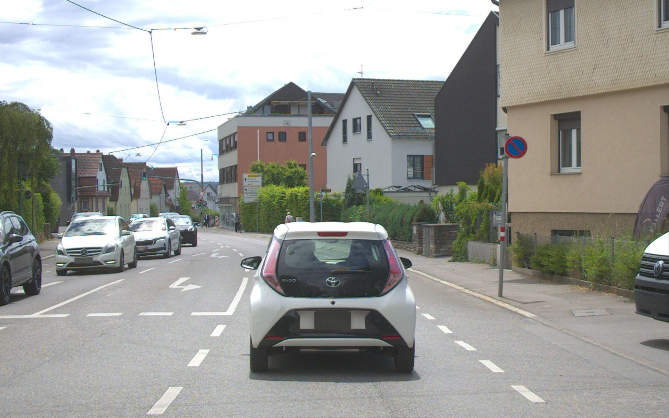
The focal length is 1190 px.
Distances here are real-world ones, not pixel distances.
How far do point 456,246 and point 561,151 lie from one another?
559 inches

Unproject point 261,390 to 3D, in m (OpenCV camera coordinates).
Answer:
(-0.62, 1.60, 10.33)

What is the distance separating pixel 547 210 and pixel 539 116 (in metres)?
2.22

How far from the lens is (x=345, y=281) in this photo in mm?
10905

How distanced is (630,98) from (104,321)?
42.9ft

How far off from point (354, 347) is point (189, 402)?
1.91m

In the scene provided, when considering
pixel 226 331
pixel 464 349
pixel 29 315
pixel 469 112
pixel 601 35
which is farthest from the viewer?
pixel 469 112

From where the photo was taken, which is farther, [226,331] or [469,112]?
[469,112]

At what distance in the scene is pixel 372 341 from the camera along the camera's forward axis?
1076 centimetres

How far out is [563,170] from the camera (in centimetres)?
2743

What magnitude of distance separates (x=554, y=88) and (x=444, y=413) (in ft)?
63.6

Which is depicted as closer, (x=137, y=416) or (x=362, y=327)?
(x=137, y=416)

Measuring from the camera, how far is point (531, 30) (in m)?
28.2

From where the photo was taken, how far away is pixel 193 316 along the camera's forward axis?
17.9m

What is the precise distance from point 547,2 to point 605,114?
3.32 m

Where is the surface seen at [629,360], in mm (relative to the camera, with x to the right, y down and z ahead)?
(3159, 1641, 12668)

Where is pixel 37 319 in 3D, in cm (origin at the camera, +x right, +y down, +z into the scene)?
(-433, 167, 1753)

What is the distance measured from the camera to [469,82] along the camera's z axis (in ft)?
184

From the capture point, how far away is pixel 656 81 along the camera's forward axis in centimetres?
2407

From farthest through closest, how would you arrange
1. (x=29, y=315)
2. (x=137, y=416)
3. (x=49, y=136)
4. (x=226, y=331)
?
(x=49, y=136) → (x=29, y=315) → (x=226, y=331) → (x=137, y=416)

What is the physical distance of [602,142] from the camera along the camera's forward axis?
84.9ft

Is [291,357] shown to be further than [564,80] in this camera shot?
No

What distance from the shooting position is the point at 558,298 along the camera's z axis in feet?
69.7
